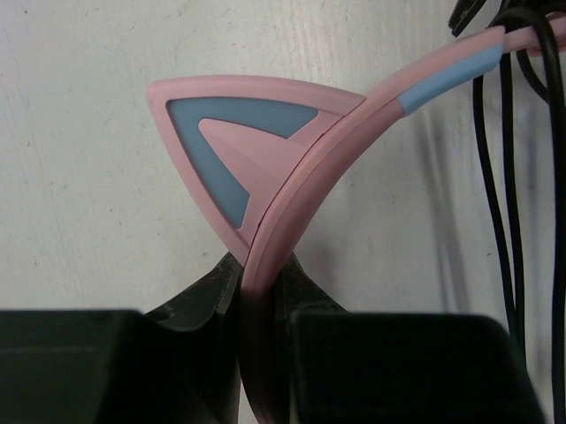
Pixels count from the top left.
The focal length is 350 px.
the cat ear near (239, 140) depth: 9cm.
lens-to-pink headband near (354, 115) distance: 9cm.
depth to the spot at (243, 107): 9cm.
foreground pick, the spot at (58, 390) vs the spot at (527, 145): The spot at (58, 390).
